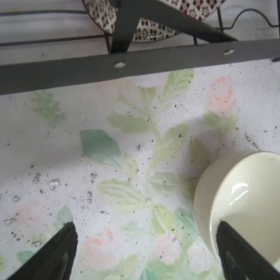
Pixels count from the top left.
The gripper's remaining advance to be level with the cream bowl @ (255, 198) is 84 millimetres.
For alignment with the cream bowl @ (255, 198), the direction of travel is right.
